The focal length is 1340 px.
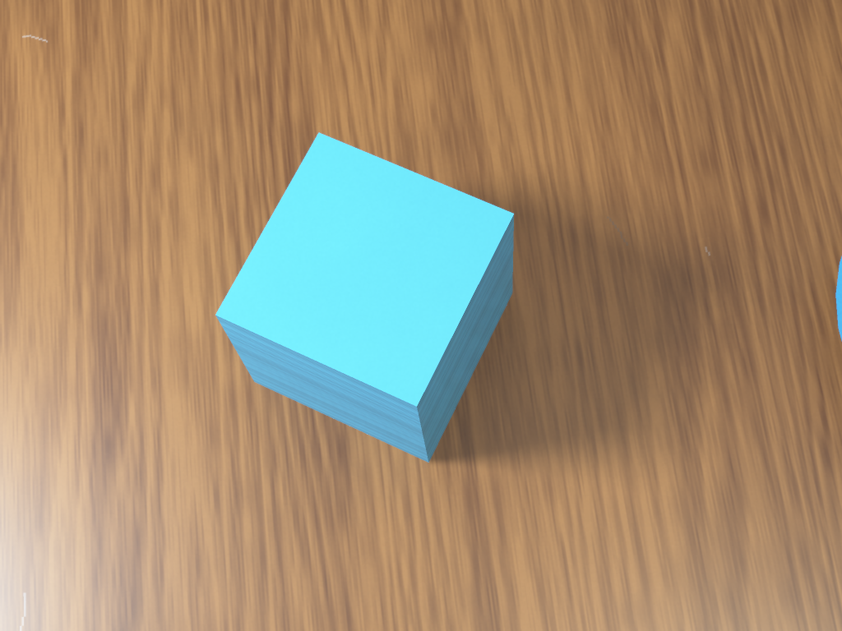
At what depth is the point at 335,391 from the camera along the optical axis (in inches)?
12.26

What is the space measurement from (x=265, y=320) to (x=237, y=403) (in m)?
0.053

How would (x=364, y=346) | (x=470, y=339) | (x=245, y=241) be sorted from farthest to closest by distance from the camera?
(x=245, y=241), (x=470, y=339), (x=364, y=346)

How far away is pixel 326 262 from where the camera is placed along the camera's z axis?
0.301m

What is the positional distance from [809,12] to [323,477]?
0.186 m

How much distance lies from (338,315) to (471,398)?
2.27 inches

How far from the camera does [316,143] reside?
1.021 ft

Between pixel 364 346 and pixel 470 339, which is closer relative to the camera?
pixel 364 346

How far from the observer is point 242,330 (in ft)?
0.983

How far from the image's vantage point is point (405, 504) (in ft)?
1.087

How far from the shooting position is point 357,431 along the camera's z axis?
1.111 ft

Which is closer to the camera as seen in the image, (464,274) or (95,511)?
(464,274)

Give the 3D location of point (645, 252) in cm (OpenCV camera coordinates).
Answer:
(5.9, -1.6, 35.1)

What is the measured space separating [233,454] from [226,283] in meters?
0.047

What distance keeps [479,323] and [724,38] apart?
118mm

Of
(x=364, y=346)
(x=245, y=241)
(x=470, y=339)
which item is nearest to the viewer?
(x=364, y=346)

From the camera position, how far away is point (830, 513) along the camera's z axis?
325 mm

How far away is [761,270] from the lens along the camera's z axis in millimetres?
347

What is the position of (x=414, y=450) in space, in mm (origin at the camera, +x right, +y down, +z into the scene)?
(-2, 33, 330)

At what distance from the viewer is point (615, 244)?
352 millimetres

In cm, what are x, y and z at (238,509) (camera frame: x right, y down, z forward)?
(-4.5, 4.8, 33.3)

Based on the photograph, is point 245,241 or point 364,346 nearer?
point 364,346

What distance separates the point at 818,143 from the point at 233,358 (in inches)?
6.53
